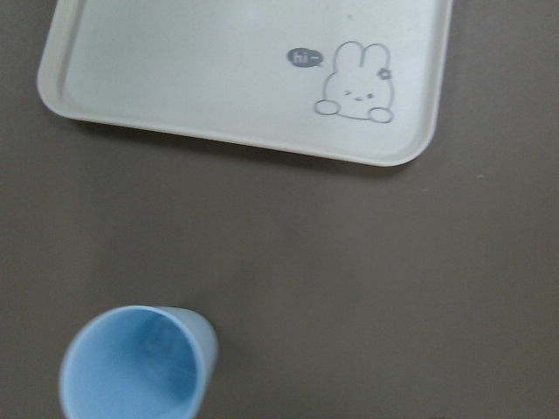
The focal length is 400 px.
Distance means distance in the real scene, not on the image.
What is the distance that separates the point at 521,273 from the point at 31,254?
363 mm

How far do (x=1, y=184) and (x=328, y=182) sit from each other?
0.255 metres

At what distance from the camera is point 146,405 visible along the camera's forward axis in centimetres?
26.5

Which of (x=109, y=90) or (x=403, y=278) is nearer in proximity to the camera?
(x=403, y=278)

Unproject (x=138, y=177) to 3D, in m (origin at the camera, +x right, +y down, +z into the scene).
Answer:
(-0.109, -0.024, 0.311)

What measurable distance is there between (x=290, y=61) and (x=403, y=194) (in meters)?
0.135

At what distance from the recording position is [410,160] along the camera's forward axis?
0.993ft

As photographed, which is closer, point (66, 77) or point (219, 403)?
point (219, 403)

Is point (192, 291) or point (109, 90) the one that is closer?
point (192, 291)

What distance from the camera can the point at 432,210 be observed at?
298mm

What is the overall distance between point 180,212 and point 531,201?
26.0cm

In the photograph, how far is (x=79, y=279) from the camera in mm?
302

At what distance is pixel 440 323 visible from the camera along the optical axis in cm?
28.7

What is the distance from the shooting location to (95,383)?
0.238 meters

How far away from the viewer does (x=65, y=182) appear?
313 millimetres

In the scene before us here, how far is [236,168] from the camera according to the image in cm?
30.9

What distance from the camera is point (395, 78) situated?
312 mm

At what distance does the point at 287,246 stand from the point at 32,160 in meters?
0.211

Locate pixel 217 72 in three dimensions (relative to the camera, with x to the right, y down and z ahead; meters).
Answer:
(-0.050, -0.108, 0.318)

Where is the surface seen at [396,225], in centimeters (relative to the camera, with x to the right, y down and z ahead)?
(8.6, 1.3, 29.8)

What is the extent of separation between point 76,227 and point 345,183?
0.679ft
